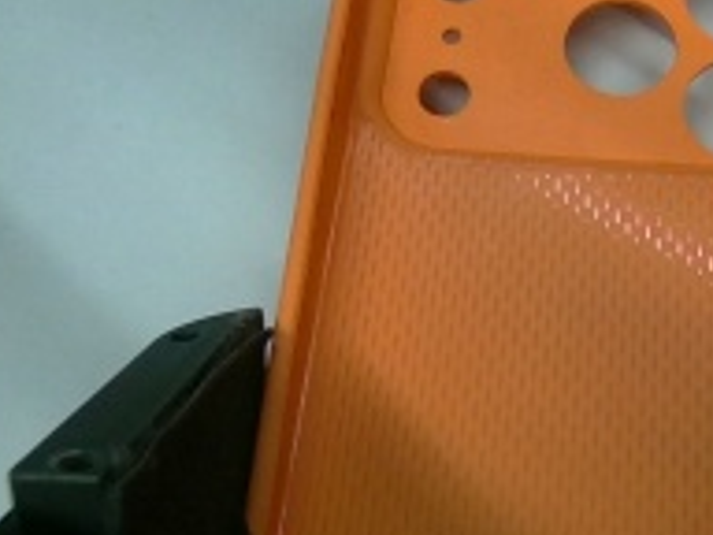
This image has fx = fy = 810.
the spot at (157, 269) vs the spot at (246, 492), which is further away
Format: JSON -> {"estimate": "spot at (157, 269)"}
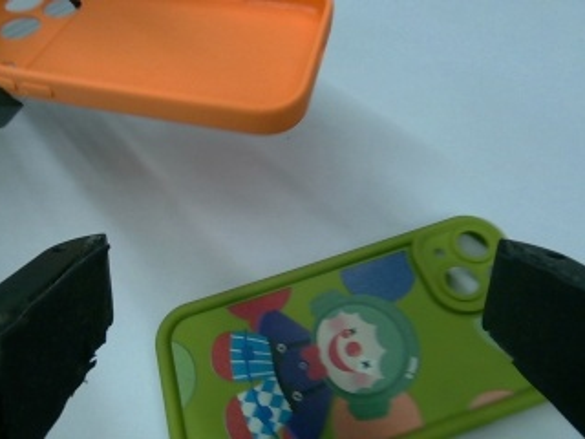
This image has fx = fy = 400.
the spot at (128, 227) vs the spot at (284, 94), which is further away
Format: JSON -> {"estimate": "spot at (128, 227)"}
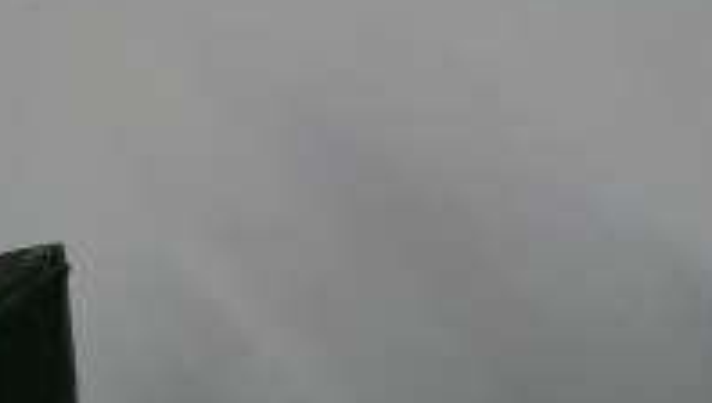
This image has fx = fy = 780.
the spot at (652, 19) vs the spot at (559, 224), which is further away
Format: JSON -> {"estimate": "spot at (652, 19)"}
